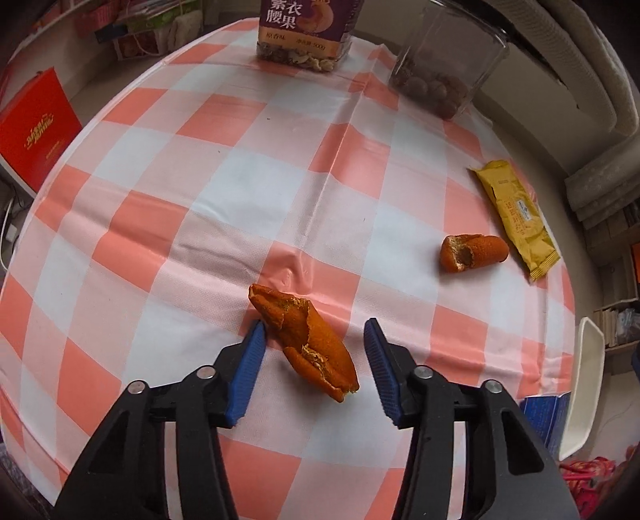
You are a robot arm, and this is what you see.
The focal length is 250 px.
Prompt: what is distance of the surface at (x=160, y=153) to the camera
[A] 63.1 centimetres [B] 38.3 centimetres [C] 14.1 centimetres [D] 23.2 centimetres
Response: C

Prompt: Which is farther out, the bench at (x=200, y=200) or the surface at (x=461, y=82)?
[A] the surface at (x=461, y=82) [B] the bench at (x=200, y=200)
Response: A

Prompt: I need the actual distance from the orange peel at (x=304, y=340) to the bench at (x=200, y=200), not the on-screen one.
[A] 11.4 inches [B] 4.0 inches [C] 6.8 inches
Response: B

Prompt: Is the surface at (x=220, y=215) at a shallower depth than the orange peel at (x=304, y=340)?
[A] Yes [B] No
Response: B

